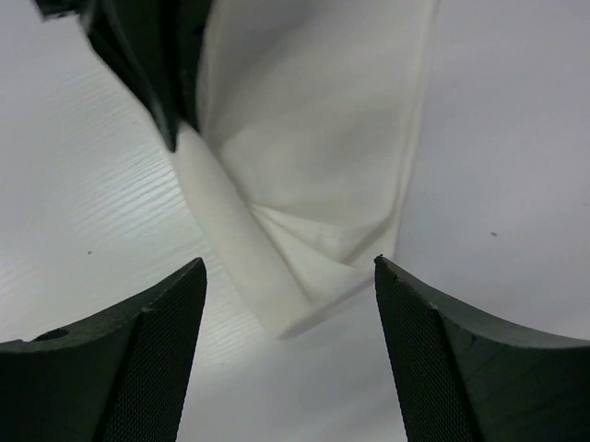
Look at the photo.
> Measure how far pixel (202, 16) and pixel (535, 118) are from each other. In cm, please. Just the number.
23.1
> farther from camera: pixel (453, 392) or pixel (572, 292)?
pixel (572, 292)
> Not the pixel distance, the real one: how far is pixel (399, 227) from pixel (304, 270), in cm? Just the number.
7.2
